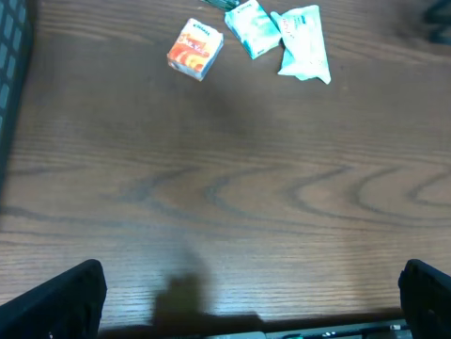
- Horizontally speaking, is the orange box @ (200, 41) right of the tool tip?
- no
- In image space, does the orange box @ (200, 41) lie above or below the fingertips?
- above
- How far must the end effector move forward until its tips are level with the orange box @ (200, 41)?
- 15.2 inches
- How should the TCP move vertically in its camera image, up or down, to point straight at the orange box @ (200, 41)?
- up
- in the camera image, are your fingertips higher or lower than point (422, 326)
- higher
